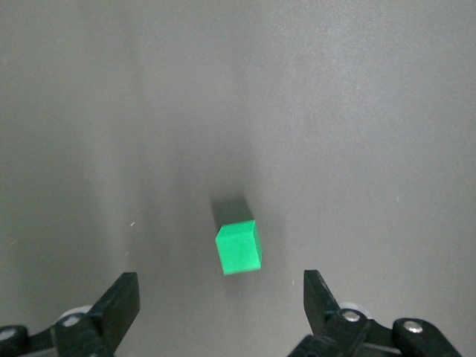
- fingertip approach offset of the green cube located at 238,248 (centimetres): 9
